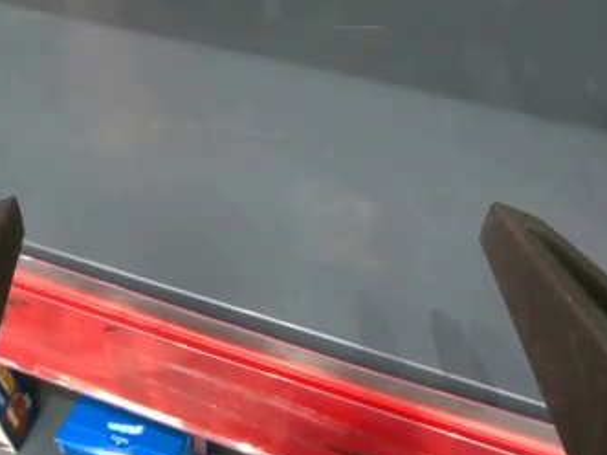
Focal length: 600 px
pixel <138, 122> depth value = 22.8 centimetres
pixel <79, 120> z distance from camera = 22.5 centimetres
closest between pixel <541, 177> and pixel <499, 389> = pixel <499, 389>
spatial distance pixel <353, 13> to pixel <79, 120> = 14.2 centimetres
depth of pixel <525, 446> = 16.7 centimetres
